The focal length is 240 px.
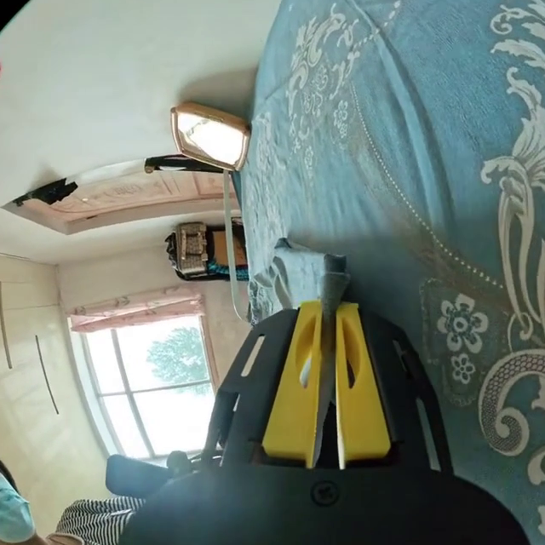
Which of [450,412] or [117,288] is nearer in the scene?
[450,412]

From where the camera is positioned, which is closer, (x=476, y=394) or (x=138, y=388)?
(x=476, y=394)

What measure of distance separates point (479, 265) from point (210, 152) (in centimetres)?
170.8

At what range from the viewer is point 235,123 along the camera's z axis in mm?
1238

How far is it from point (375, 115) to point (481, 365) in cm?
31.2

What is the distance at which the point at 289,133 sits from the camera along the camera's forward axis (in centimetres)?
62.6

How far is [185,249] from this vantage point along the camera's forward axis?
3393 millimetres

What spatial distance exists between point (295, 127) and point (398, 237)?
0.482 meters

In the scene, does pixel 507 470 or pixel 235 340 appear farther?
pixel 235 340

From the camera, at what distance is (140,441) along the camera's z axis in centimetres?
401.8

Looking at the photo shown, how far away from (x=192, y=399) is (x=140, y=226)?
349.3 centimetres

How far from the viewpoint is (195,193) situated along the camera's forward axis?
2.856 m

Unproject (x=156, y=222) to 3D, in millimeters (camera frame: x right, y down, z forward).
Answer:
(-1632, -715, 3200)

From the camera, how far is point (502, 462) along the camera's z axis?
0.087 metres

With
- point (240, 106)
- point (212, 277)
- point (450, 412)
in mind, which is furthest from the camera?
point (212, 277)

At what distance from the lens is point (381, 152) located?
0.842 feet

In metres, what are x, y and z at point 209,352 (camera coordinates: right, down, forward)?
(-1.263, 1.505, 4.456)

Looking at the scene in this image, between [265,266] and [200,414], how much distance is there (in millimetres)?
4765

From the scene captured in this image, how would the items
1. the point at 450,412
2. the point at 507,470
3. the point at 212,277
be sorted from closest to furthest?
1. the point at 507,470
2. the point at 450,412
3. the point at 212,277

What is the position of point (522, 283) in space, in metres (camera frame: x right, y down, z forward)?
(0.167, 0.000, 0.103)

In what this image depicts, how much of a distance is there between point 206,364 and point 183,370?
1.669 feet

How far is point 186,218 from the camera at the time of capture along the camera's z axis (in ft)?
10.748

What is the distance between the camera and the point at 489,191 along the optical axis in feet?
0.416
